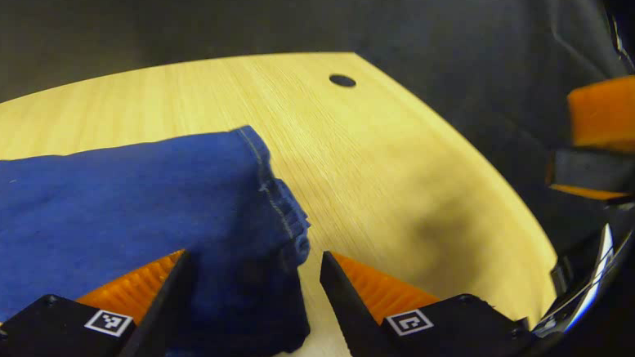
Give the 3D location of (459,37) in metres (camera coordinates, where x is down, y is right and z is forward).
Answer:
(-0.324, 0.338, 0.434)

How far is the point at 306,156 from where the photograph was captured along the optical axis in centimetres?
30.3

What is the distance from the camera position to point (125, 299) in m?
0.075

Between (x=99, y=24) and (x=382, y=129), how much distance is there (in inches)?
19.35

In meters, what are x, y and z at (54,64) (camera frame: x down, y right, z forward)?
(-0.220, -0.448, 0.234)

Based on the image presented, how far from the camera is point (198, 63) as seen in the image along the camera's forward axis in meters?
0.411

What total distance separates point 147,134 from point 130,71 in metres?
0.214

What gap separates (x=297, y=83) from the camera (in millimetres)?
415

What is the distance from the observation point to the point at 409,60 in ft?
1.775

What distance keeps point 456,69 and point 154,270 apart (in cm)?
65.1

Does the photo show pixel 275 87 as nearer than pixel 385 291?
No

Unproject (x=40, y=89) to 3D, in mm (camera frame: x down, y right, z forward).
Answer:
(-180, -514, 252)

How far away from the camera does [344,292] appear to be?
116 mm

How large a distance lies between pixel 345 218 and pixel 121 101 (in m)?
0.378

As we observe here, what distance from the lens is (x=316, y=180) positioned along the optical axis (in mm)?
282

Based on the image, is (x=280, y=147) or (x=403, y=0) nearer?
(x=280, y=147)

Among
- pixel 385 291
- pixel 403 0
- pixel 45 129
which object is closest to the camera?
pixel 385 291

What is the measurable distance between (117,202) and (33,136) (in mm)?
265

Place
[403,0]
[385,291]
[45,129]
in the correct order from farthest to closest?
[403,0] > [45,129] > [385,291]

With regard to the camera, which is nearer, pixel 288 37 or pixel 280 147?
pixel 280 147

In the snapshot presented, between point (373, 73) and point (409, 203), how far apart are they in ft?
1.145

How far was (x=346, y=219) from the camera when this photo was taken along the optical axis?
0.844ft

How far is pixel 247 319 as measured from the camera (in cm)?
15.9
